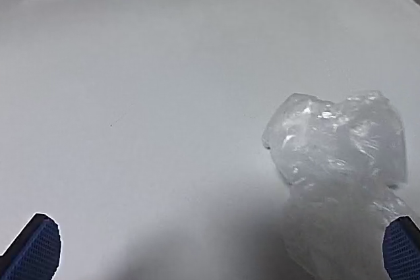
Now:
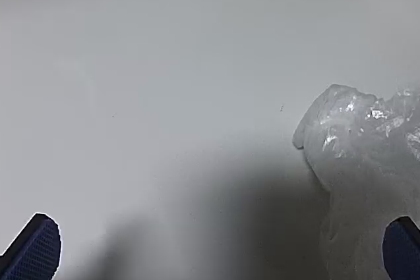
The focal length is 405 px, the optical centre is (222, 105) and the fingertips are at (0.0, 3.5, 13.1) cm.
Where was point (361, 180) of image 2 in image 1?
[313, 170]
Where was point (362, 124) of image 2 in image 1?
[314, 123]
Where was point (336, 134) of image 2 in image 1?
[294, 132]
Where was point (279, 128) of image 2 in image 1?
[251, 133]
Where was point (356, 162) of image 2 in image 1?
[309, 155]
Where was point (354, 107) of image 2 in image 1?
[309, 110]
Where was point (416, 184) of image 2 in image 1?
[360, 172]
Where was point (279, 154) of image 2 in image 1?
[251, 154]
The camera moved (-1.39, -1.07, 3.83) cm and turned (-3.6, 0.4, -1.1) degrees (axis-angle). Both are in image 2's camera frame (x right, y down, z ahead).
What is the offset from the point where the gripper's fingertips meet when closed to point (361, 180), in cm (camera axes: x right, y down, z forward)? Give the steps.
In image 1: (313, 170)
Lens distortion: large, but it mostly cancels out here
Corrected for the turn = (313, 170) rotated by (3.6, -0.4, 1.1) degrees = (308, 146)
Parallax in x = 308 - 361 = -53 px
Pixels from centre = 308 - 222 = 86 px
Depth = (focal length × move right - pixels from centre × move ahead) / parallax = (405 × (-1.39) - 86 × 3.83) / (-53) = (-562.95 - 329.38) / (-53) = -892.33 / (-53) = 16.8 cm
Right of the camera ≈ 6.1 cm
Down from the camera ≈ 3.3 cm
Offset = (right, down, depth) - fingertips = (6.1, 3.3, 16.8) - (0.0, 3.5, 13.1) = (6.1, -0.2, 3.7) cm
If I closed now, would that point be between the fingertips? no
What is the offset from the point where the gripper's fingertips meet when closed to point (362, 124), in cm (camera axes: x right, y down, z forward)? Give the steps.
In image 1: (314, 123)
Lens distortion: too large to triangulate
Depth by eye ≈ 16.7 cm
Right of the camera ≈ 6.0 cm
Down from the camera ≈ 0.8 cm
Offset = (right, down, depth) - fingertips = (6.0, 0.8, 16.7) - (0.0, 3.5, 13.1) = (6.0, -2.7, 3.6) cm
If I closed now, would that point be between the fingertips? no
